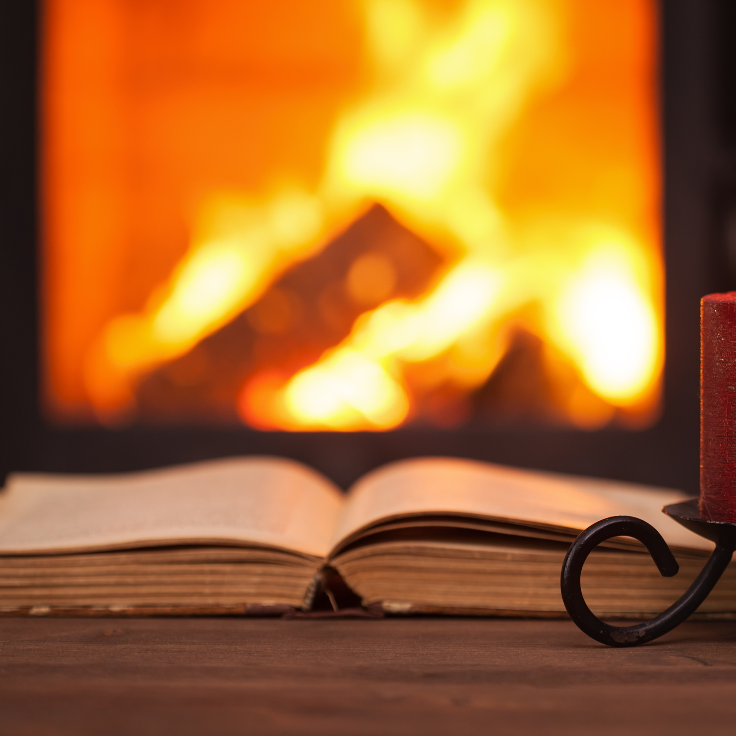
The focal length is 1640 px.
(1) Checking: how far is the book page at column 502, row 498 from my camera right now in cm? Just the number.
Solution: 59.9
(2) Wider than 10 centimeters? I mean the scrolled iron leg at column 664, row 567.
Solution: nope
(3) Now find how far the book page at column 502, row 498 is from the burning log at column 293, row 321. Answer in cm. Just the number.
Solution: 52.7
